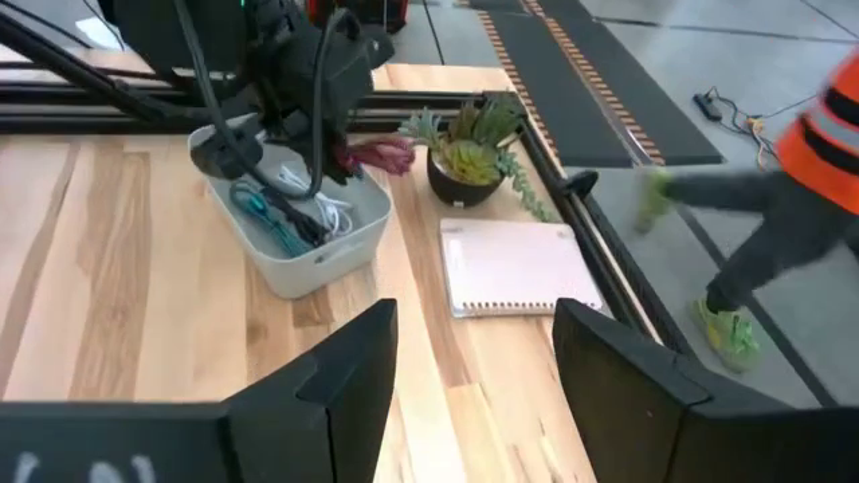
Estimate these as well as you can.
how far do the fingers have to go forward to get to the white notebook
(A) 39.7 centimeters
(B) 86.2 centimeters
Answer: A
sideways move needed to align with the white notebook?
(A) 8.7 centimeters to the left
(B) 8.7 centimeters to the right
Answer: B
